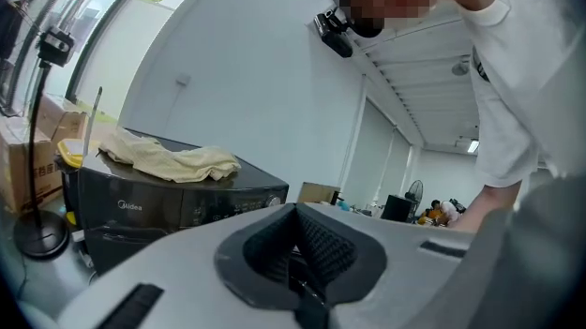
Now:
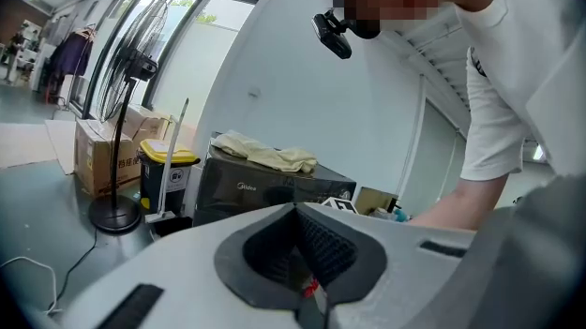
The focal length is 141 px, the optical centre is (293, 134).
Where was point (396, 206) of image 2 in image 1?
[338, 198]
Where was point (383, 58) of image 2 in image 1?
[328, 55]
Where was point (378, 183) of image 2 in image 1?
[319, 177]
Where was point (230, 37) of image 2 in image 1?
[165, 16]
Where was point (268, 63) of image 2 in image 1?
[202, 48]
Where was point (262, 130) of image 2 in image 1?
[191, 126]
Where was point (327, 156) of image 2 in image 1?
[262, 154]
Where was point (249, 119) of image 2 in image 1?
[176, 112]
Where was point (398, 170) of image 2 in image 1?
[339, 164]
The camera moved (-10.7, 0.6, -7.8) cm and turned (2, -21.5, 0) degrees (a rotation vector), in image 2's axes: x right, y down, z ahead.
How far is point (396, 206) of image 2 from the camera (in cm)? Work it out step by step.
In image 1: (338, 198)
Lens distortion: too large to triangulate
Depth ~ 131.2 cm
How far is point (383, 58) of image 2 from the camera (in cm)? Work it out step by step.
In image 1: (328, 55)
Lens distortion: too large to triangulate
Depth ~ 144.3 cm
